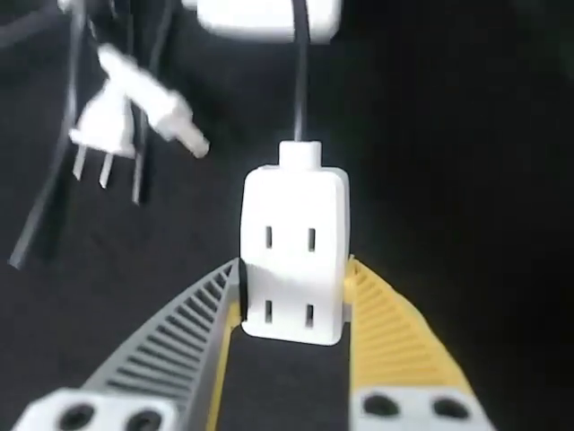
Q1. Does the white outlet socket near [294, 242] or the spot at [434, 241] sit farther from the camera? Answer in JSON.
A1. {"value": "spot at [434, 241]"}

Q2. Which sits in front relative to the camera, the spot at [540, 49] or the loose two-prong plug near [113, 127]? Answer in JSON.
A2. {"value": "spot at [540, 49]"}

Q3. What depth would a depth sensor at the camera report for the spot at [83, 125], in m? Round it. Answer in JSON.
A3. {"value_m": 0.17}

Q4. distance from camera to the spot at [489, 116], in m? Round it. Answer in JSON.
A4. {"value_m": 0.15}

Q5. Depth reading at the spot at [136, 104], in m? Round it. Answer in JSON.
A5. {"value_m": 0.17}

Q6. Estimate the distance that separates the white outlet socket near [294, 242] and the spot at [83, 125]. Use m. Round it. Answer in JSON.
A6. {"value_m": 0.11}

